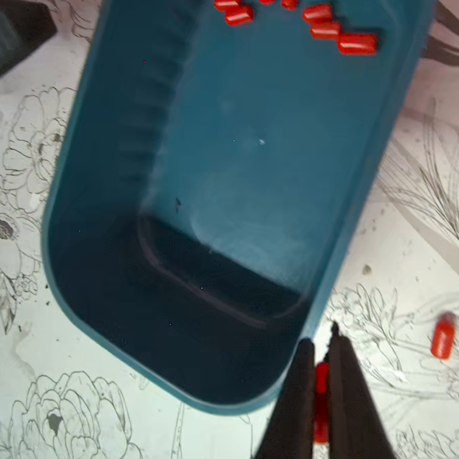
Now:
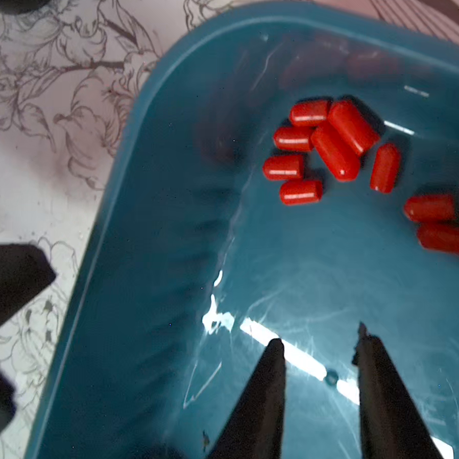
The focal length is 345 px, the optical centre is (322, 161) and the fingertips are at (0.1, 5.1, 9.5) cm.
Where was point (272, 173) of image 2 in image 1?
[220, 5]
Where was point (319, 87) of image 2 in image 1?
out of view
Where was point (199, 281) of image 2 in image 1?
[170, 85]
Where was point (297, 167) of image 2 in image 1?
out of view
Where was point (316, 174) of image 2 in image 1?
[249, 5]
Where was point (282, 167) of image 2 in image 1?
[226, 0]
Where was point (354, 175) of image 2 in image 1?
out of view
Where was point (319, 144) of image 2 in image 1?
out of view
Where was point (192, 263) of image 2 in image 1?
[166, 67]
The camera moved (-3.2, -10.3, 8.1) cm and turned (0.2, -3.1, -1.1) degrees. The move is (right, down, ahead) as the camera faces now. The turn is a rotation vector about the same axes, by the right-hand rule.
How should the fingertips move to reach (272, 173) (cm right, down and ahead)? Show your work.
In image 1: (220, 5)
Lens distortion: small, but non-square pixels can throw off triangulation
Depth by eye ~ 15.2 cm
Right of the camera = (x - centre x) * depth / focal length = (272 - 322) * 15.2 / 345 = -2.2 cm
Down from the camera = (y - centre y) * depth / focal length = (173 - 161) * 15.2 / 345 = 0.5 cm
From the fingertips = (right, down, depth) - fingertips = (-2.2, 0.5, 15.2) - (0.1, 5.1, 9.5) = (-2.3, -4.6, 5.7) cm
If I closed now, would that point be between the fingertips? no
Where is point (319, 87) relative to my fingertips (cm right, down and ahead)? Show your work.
In image 1: out of view, so can't triangulate
Depth by eye ~ 14.3 cm
Right of the camera ~ -0.1 cm
Down from the camera ~ -2.9 cm
From the fingertips = (right, down, depth) - fingertips = (-0.1, -2.9, 14.3) - (0.1, 5.1, 9.5) = (-0.2, -8.0, 4.8) cm
If I closed now, would that point be between the fingertips? no
